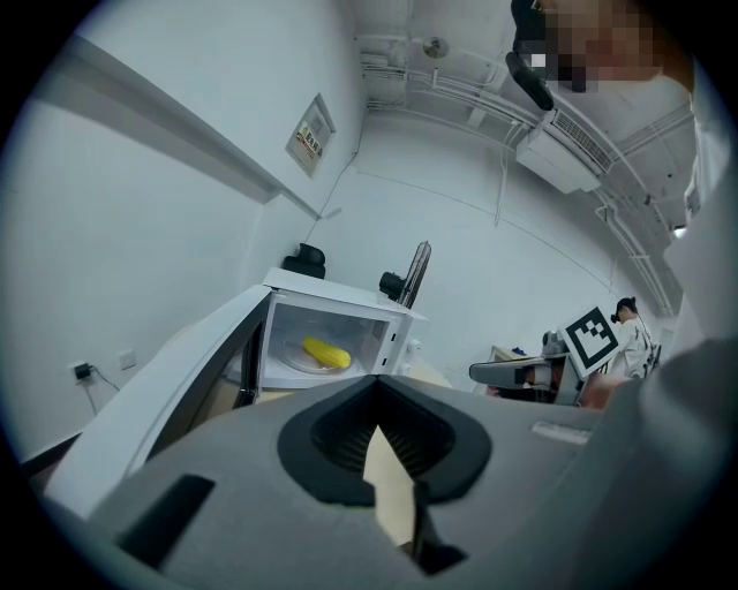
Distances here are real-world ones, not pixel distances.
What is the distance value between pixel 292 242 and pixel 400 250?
1.023 m

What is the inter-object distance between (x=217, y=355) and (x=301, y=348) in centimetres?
43.8

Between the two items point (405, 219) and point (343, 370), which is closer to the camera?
point (343, 370)

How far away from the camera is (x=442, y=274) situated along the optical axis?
5.548 feet

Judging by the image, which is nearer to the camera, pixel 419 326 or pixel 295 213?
pixel 419 326

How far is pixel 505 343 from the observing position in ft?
5.594

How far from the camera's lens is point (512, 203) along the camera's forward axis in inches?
60.89

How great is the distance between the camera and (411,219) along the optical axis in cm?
167.1

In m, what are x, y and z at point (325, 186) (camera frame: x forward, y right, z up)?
(1.488, -0.455, 1.025)

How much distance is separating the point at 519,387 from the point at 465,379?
6.841ft

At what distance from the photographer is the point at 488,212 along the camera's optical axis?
5.213 ft

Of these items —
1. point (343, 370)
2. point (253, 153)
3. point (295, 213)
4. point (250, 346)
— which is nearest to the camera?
point (250, 346)

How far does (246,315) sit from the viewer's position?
6.13 inches

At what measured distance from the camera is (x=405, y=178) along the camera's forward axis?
5.372ft

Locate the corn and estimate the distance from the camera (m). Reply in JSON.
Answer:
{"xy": [325, 353], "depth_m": 0.447}

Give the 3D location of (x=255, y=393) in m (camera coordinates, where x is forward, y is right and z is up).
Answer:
(0.266, -0.223, -0.192)

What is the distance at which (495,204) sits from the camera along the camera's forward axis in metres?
1.572

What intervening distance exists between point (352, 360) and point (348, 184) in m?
1.800
